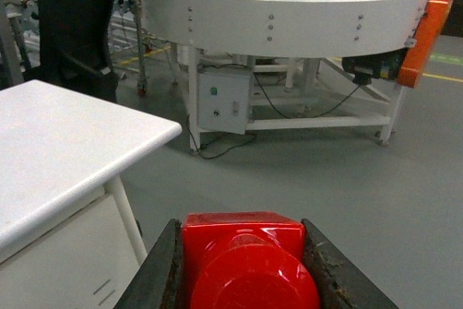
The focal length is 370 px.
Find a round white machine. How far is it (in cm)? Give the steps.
Location: (195, 7)
Edges: (143, 8), (421, 16)
Size in pixels = √((421 - 143)² + (16 - 8)²) = 278 px
Actual size ≈ 136.7 cm
Distance = focal length × actual size / size in pixels = 370 × 136.7 / 278 = 181.9 cm
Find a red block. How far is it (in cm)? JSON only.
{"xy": [251, 304], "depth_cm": 7.3}
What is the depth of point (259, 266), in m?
0.075
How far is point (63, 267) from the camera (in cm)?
72.2
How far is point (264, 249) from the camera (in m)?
0.079
